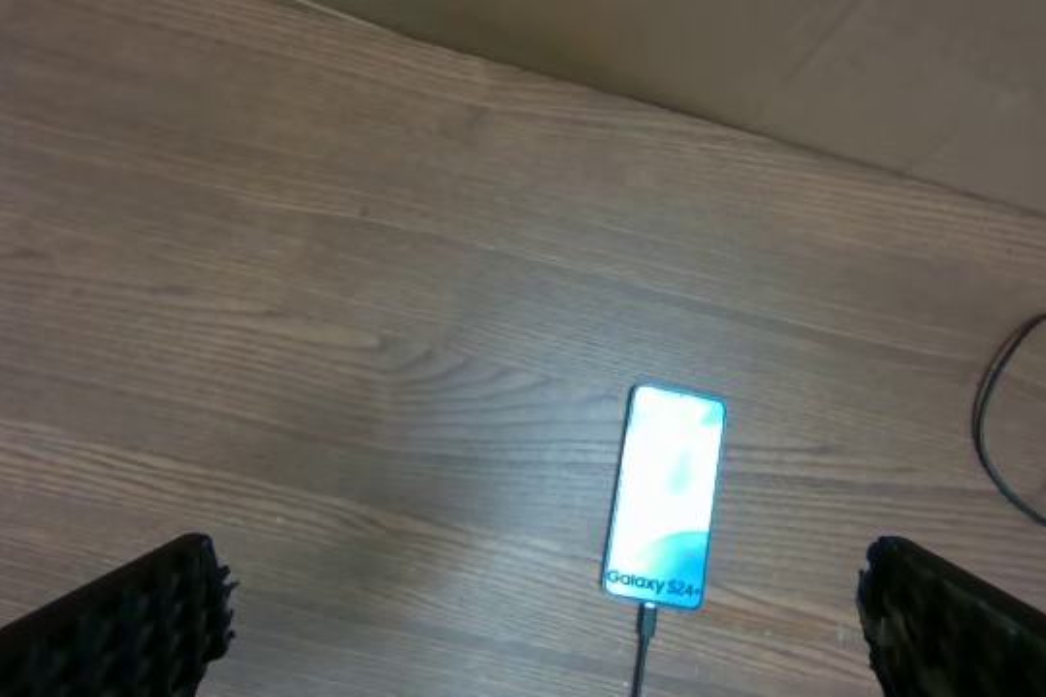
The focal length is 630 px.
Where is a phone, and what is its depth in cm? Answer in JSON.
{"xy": [676, 419], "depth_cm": 48.6}
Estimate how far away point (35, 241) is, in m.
0.460
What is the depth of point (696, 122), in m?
0.547
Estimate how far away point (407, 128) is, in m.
0.512
